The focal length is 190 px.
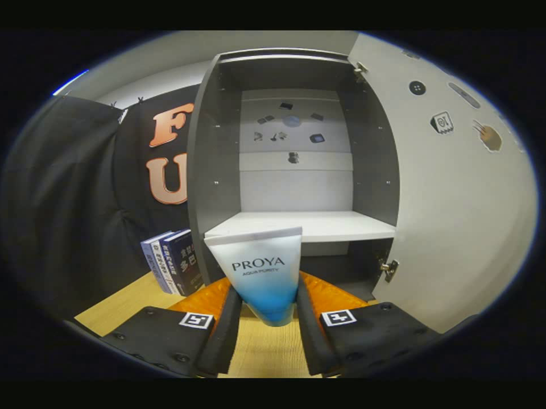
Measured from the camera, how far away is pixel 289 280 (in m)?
0.098

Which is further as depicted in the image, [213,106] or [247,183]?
[247,183]

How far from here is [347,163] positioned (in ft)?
1.988

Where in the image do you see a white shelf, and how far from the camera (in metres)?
[320,225], 0.424 metres

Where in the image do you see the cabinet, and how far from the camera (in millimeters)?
(292, 142), 614 millimeters

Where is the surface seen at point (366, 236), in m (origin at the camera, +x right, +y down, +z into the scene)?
(0.192, 0.072, 0.343)

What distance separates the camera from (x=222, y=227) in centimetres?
39.0

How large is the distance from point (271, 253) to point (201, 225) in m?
0.268

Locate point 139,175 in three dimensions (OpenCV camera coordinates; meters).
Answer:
(-0.778, -0.208, 0.882)

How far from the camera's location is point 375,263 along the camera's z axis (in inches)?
16.14

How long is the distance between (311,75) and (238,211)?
60.1cm

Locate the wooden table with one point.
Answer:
[125,304]

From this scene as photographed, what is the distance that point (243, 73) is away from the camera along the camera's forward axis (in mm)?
452

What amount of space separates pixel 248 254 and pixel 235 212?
0.481m

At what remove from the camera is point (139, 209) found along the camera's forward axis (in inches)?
35.65

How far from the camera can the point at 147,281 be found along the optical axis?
0.581 metres

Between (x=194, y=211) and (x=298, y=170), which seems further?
(x=298, y=170)

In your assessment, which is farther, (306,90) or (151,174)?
(151,174)

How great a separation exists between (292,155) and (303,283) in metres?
0.561

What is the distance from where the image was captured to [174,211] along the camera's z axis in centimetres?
91.3

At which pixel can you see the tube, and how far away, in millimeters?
[259, 272], 93 millimeters
